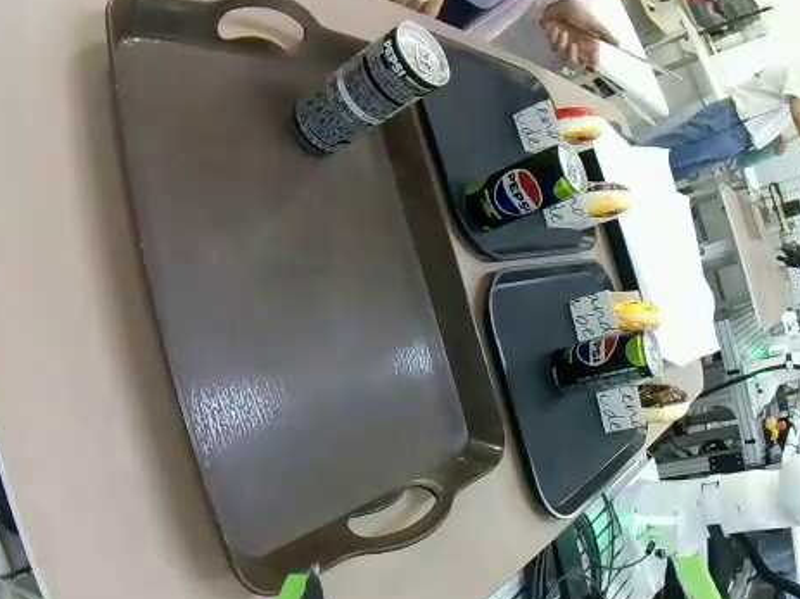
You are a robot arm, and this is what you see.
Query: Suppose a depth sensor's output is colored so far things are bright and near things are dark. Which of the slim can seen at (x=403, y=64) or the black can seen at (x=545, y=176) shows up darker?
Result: the slim can
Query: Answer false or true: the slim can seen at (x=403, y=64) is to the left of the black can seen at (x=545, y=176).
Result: true
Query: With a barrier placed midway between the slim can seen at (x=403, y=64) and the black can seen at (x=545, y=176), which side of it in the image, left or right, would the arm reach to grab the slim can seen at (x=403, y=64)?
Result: left
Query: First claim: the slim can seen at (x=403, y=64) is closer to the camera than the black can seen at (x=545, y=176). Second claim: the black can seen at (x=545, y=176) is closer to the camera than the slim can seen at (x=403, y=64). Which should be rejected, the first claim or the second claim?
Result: the second claim
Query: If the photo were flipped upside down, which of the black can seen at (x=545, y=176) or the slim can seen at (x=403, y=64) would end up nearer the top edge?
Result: the black can
